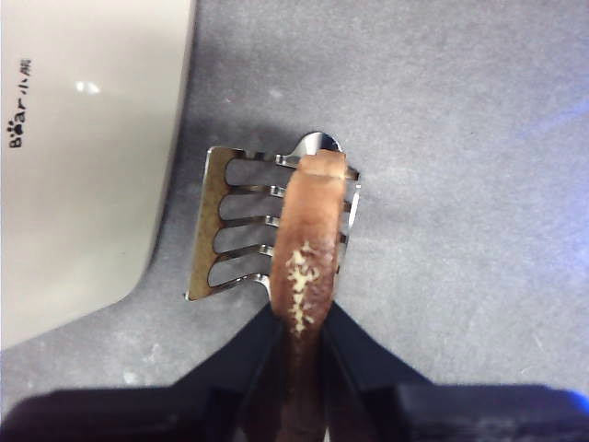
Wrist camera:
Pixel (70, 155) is 4 inches above the work surface.
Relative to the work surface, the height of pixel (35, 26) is 5 inches.
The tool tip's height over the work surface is 5 inches.
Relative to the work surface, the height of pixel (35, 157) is 5 inches.
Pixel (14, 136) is 5 inches above the work surface.
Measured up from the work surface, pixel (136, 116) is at 2 inches.
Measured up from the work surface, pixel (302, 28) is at 0 inches.
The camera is 10 inches above the work surface.
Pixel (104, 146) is 3 inches above the work surface.
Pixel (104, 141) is 3 inches above the work surface.
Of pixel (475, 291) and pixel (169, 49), pixel (169, 49) is higher.
